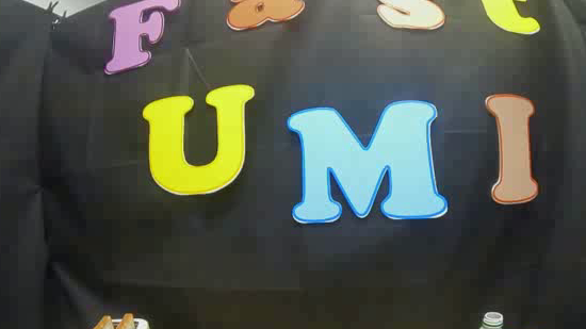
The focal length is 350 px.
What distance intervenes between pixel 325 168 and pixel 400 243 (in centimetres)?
25.0

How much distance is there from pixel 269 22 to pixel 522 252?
878 mm

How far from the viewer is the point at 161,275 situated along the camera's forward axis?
76.1 centimetres

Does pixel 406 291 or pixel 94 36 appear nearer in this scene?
pixel 406 291

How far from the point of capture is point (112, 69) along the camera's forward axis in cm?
81.1

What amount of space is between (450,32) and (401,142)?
0.363 metres

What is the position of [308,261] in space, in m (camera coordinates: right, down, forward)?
(0.035, 0.243, 0.740)

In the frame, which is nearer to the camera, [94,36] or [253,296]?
[253,296]

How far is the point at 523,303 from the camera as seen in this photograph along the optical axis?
69.8 cm

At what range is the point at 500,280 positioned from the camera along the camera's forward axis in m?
0.708

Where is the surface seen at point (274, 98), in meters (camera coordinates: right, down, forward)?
(-0.040, -0.170, 0.766)

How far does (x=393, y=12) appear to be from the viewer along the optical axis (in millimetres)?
756

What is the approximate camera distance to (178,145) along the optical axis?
777 millimetres

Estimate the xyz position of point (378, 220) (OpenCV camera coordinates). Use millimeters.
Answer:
(187, 136, 736)

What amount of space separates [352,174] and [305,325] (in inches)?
16.36

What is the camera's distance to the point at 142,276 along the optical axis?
76.5 cm

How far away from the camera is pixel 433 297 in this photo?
717mm

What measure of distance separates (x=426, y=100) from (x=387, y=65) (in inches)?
4.91

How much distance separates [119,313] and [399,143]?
84.8 centimetres

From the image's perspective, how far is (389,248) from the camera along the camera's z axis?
0.730 meters
